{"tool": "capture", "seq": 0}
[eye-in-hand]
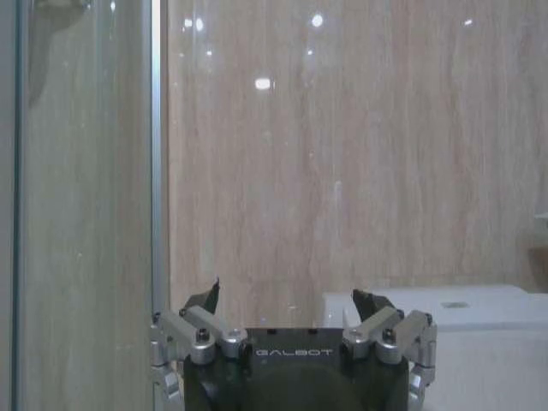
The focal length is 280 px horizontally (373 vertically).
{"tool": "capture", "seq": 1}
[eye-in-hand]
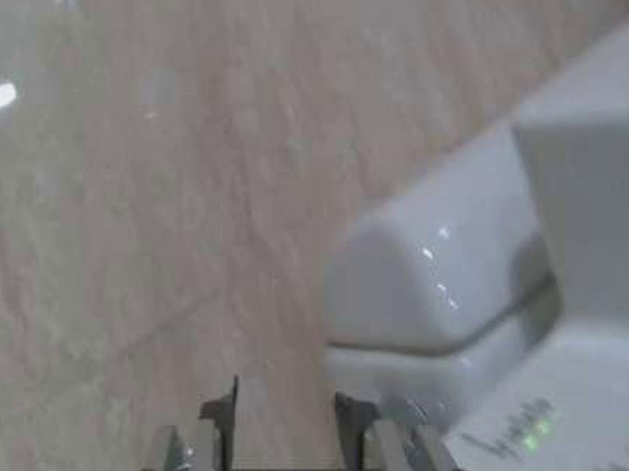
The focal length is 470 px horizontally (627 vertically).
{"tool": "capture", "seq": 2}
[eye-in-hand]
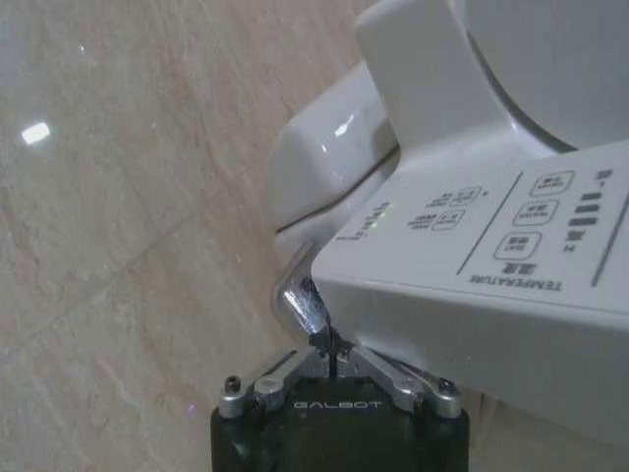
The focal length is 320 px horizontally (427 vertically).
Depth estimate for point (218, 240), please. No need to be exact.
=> 38 centimetres.
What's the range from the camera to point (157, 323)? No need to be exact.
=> 32 centimetres.
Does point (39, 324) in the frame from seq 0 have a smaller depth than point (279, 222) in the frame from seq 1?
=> No.
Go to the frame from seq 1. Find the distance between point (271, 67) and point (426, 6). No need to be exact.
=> 19 centimetres.
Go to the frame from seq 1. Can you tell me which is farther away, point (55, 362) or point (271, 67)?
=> Point (271, 67).
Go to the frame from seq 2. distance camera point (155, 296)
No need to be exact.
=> 33 centimetres.
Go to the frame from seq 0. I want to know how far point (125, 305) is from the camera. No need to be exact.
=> 63 centimetres.
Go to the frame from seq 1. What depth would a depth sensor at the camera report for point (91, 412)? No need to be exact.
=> 32 centimetres.
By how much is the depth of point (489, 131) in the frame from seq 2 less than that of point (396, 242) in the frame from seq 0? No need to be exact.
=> 58 centimetres.
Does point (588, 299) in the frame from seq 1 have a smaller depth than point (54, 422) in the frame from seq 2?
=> Yes.
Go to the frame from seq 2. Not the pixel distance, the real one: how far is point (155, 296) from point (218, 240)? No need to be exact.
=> 8 centimetres.
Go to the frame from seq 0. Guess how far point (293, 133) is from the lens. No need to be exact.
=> 74 centimetres.
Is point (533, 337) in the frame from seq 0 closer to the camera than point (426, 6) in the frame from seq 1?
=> Yes.
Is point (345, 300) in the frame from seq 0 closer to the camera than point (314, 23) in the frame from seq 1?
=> No.
